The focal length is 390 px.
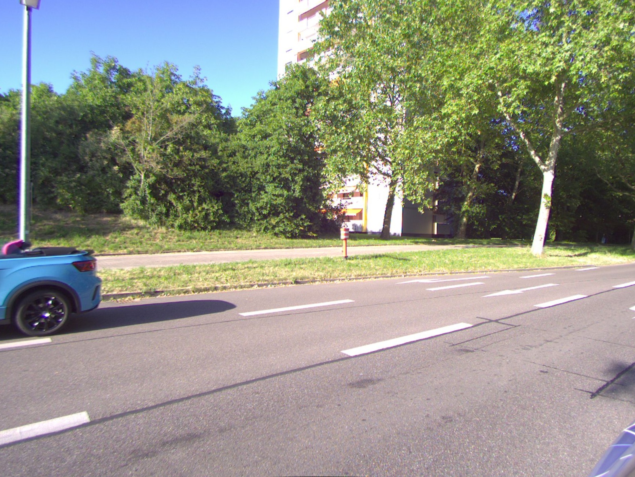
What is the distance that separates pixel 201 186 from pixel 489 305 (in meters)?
15.3

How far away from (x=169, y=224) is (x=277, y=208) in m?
5.86

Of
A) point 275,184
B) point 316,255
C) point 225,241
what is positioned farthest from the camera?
point 275,184

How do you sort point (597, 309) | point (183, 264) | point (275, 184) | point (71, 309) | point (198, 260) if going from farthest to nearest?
1. point (275, 184)
2. point (198, 260)
3. point (183, 264)
4. point (597, 309)
5. point (71, 309)

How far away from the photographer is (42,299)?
5816 millimetres

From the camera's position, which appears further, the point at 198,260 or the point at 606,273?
the point at 606,273

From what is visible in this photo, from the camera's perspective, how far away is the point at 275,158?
73.1 feet

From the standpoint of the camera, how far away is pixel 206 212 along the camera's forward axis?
2043 centimetres

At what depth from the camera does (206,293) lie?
9.71 m

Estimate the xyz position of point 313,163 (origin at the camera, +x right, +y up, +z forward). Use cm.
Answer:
(-26, 430, 2352)

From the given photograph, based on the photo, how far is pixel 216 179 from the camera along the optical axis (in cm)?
2151

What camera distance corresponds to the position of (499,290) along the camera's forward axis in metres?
10.9

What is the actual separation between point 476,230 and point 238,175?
26.0 metres

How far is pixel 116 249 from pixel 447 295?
1265 cm

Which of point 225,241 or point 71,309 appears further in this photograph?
point 225,241

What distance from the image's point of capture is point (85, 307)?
6.04 metres

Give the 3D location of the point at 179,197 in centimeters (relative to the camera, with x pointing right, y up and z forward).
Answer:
(-699, 201, 2000)

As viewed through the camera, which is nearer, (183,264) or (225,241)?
(183,264)

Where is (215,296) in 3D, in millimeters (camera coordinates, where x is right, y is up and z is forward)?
(-2403, -1322, 9345)

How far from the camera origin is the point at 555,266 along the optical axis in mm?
18677

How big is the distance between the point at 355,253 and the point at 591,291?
8647mm

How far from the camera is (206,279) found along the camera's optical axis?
35.0 ft

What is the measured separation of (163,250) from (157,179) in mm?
4969
